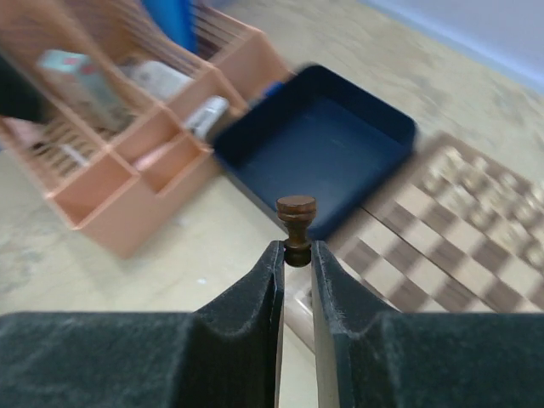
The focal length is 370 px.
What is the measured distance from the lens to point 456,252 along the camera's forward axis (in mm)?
353

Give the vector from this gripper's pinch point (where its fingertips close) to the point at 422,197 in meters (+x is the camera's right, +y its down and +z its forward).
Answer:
(0.153, -0.025, 0.240)

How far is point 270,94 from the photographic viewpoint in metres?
0.472

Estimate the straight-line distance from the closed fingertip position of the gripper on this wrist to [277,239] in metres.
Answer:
0.284

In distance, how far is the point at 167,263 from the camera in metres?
0.449

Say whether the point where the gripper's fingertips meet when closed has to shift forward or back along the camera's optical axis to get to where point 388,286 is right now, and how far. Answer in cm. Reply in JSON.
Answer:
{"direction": "forward", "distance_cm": 20.3}

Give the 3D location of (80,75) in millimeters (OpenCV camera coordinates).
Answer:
(-244, -164, 492)

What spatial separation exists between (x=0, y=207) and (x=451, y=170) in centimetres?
60.9

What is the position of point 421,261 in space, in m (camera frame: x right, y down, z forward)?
(0.149, 0.057, 0.356)

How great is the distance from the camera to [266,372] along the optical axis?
0.076 m

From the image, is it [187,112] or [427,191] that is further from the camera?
[187,112]

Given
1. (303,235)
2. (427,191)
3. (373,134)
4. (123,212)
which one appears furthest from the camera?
(373,134)

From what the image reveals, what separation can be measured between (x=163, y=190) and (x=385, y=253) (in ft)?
0.920

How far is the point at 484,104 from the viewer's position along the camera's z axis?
0.462 m

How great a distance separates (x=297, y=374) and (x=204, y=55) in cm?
49.2

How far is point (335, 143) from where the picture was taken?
0.480 m

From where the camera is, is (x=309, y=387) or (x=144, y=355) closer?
(x=144, y=355)

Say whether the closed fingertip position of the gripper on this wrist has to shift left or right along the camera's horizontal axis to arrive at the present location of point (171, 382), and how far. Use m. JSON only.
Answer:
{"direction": "left", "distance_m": 0.019}

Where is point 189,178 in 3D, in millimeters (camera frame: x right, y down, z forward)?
(-101, -31, 465)

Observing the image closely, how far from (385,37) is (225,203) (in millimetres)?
359

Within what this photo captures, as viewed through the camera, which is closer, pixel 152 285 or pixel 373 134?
pixel 152 285

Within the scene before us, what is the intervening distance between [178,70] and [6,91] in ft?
1.432

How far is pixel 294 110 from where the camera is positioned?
0.517m

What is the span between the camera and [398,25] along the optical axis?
22.47 inches

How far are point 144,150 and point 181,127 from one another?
0.055 meters

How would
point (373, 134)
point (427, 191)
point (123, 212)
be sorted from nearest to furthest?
point (427, 191) → point (123, 212) → point (373, 134)

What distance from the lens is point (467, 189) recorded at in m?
0.382
